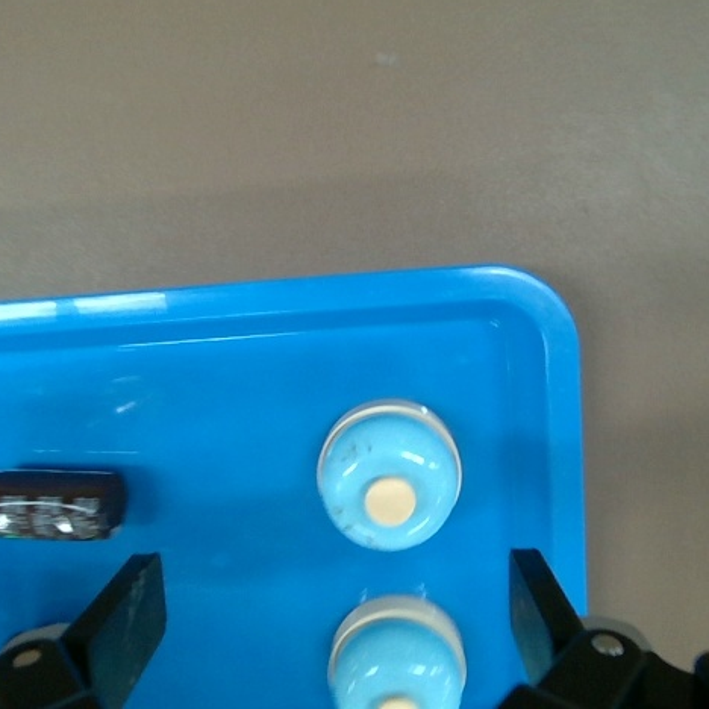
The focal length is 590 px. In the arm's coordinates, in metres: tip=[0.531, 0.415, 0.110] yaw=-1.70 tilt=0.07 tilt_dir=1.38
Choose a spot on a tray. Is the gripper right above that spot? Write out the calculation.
Tray: pixel (208, 391)
Going straight down, the gripper lands at: (359, 472)
Gap right in the image ≈ -0.074 m
Gap up in the image ≈ 0.028 m
Image right, in the arm's axes = (cos(yaw), sin(yaw)) = (cos(-1.70), sin(-1.70)) = (-0.129, -0.992)
Image up, in the arm's axes = (-sin(yaw), cos(yaw)) = (0.992, -0.129)
Move = gap right · image right + gap up · image up = -0.074 · (-0.129, -0.992) + 0.028 · (0.992, -0.129) = (0.037, 0.070) m
Target = tip + move = (0.531, 0.415) + (0.037, 0.070) = (0.568, 0.485) m
Distance to move = √(0.037² + 0.070²) = 0.079 m
Lined up (within 0.02 m)? 0.079 ≥ 0.02, so no
